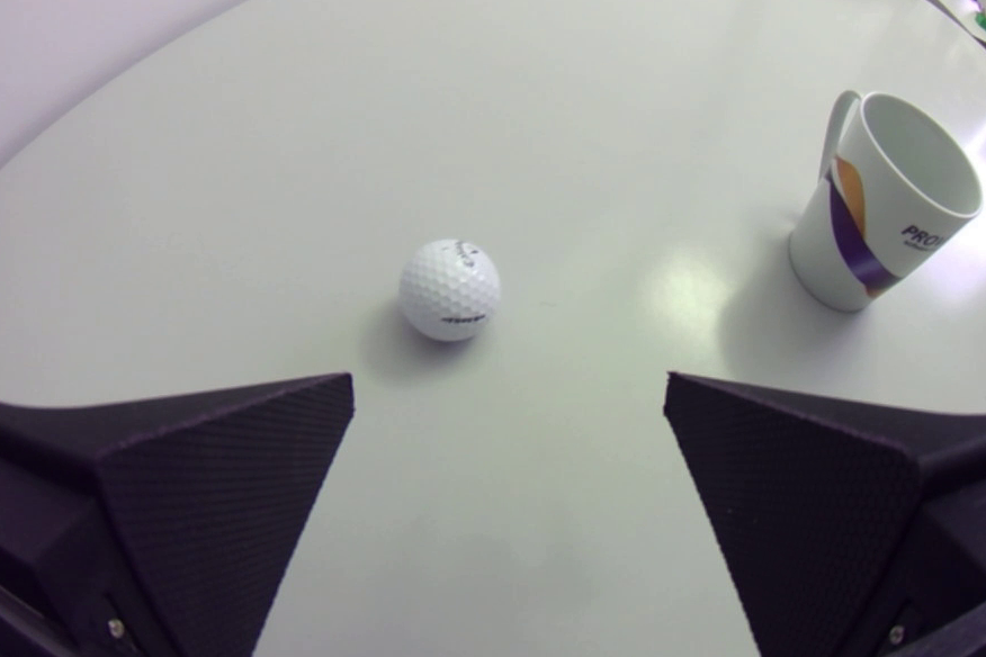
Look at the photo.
Query: Is the cup lost if only the left half of the frame is kept?
Result: Yes.
Query: Which side of centre would the cup appear on in a copy of this photo wrongly mirrored left-to-right twice, right or left?
Result: Right.
